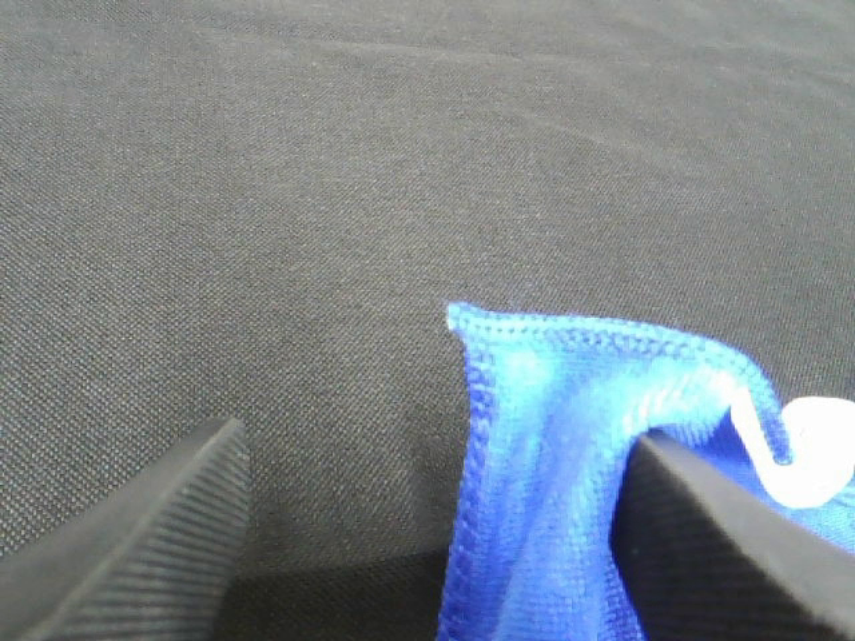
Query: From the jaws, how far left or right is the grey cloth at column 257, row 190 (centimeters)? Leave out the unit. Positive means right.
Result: -7.2
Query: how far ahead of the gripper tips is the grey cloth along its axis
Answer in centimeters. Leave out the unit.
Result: 19.2
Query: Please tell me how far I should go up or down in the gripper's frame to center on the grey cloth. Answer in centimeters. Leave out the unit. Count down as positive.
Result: -1.0
